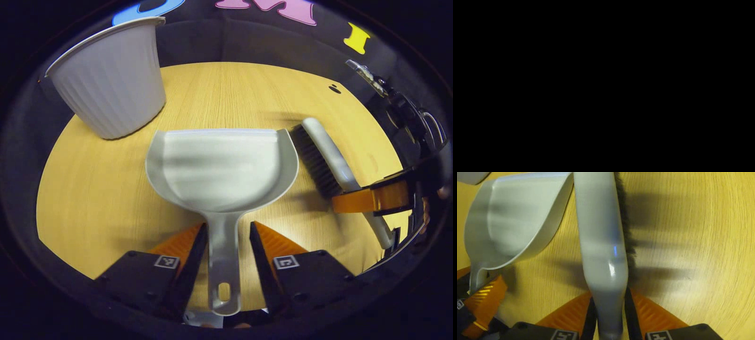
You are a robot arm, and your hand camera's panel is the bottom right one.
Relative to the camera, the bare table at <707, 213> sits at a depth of 12.1 cm.
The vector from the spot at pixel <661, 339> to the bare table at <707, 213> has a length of 13.5 cm.
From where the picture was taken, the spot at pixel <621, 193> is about 13.7 cm away.
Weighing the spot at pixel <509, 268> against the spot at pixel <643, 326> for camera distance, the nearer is the spot at pixel <643, 326>.
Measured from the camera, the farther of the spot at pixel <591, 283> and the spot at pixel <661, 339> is the spot at pixel <591, 283>.
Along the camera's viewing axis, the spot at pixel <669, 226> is 13.3 cm out.
